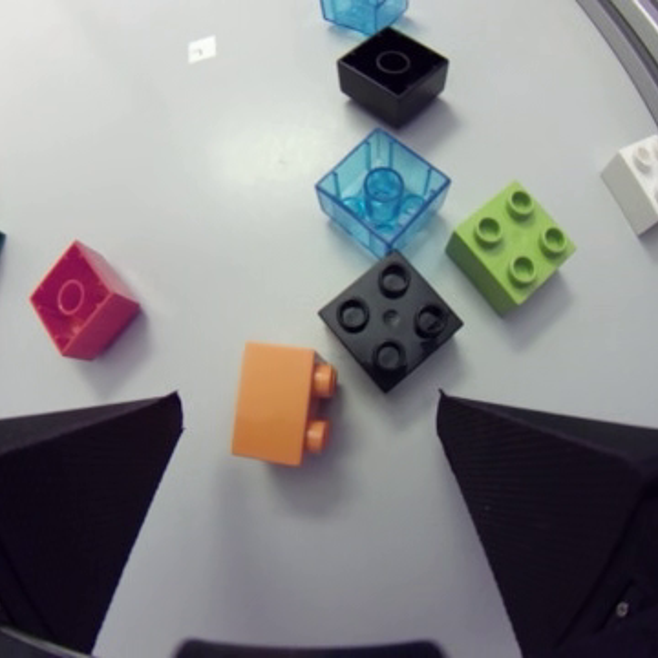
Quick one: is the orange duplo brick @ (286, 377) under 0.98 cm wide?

No

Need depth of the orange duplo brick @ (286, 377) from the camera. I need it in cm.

10.7

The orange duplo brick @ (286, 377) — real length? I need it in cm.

3.1

